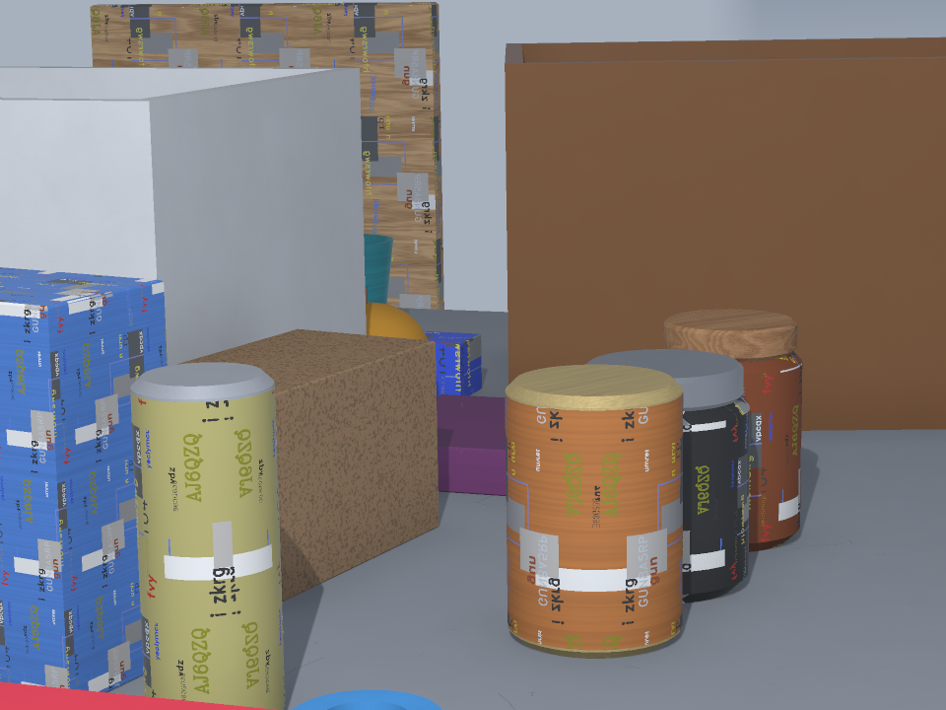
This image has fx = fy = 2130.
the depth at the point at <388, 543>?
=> Approximately 1031 mm.
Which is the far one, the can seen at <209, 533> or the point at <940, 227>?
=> The point at <940, 227>.
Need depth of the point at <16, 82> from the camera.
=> Approximately 1280 mm.
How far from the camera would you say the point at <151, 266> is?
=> Approximately 993 mm.
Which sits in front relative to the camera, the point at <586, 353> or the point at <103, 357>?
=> The point at <103, 357>.
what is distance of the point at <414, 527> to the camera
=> Approximately 1052 mm.
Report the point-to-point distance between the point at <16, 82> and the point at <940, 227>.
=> Approximately 557 mm.
